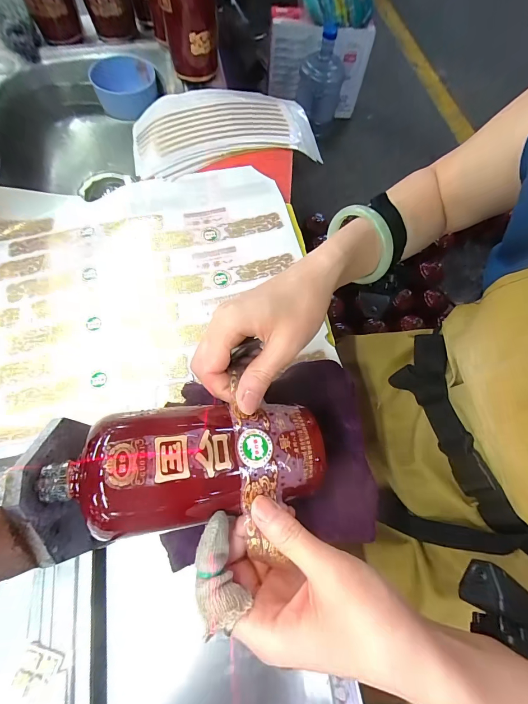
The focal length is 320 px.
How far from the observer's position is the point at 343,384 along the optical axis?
12.27 inches

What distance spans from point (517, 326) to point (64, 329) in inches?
16.45

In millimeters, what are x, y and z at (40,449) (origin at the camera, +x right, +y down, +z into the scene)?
(-152, 67, 216)

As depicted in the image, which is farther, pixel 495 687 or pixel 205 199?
pixel 205 199

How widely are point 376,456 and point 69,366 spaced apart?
364 mm

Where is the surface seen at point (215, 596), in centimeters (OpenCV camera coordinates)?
(-2.8, 14.3, 18.6)

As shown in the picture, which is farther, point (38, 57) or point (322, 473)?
point (38, 57)

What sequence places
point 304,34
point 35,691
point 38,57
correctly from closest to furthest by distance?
point 35,691
point 38,57
point 304,34

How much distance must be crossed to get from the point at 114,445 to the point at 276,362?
0.389 feet

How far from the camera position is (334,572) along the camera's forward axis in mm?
179

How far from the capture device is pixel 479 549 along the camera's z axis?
326 millimetres

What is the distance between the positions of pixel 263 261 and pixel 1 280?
1.028ft

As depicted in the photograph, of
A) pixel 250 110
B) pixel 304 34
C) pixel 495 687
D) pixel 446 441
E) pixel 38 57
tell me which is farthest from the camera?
pixel 304 34

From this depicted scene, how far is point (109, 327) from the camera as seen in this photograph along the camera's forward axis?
0.361 m

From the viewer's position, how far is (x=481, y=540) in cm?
32.5

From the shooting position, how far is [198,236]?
1.325 feet

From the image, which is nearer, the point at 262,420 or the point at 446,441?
the point at 262,420

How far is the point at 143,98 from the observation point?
1.801 ft

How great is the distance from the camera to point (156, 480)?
0.191m

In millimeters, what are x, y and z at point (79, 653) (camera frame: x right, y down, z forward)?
(-154, 251, 264)

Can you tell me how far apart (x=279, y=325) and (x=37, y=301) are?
31.0cm

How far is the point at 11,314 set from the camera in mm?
362

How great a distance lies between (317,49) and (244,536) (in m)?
1.914
